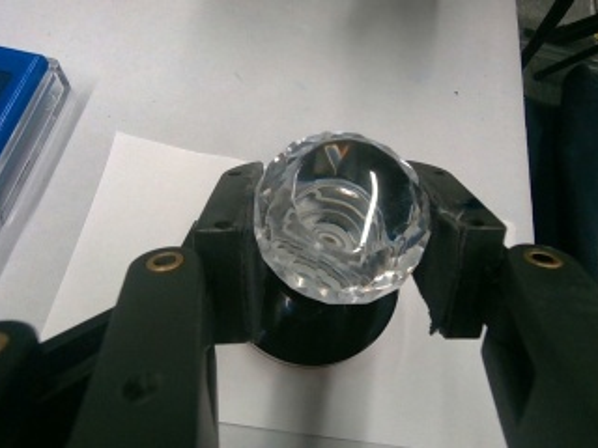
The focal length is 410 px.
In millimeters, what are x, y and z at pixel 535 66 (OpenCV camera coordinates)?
(690, -461, 1151)

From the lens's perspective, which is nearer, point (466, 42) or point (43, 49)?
point (43, 49)

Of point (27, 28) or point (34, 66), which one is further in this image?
point (27, 28)

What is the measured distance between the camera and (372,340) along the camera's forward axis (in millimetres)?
123

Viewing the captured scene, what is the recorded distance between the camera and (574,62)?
1.135 metres

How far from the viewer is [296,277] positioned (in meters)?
0.090

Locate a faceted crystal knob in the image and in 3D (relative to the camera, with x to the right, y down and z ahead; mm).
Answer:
(341,217), at (11, -2, 101)

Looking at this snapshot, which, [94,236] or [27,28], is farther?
[27,28]

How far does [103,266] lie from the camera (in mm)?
127

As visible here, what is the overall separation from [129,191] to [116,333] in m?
0.087

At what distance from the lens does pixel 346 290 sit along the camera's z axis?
0.090 metres

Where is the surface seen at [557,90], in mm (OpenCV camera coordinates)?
(739, -382, 1123)

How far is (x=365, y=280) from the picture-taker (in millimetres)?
92

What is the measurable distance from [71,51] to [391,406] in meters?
0.171

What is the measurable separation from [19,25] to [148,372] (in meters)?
0.168

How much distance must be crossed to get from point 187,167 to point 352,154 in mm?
65

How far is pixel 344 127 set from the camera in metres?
0.158

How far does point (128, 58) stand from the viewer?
0.159 metres
